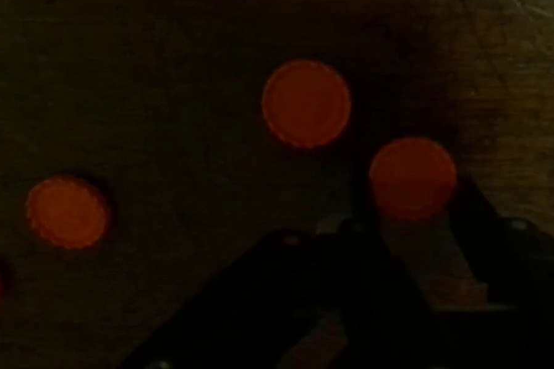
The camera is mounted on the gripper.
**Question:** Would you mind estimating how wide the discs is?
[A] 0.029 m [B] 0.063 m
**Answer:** A

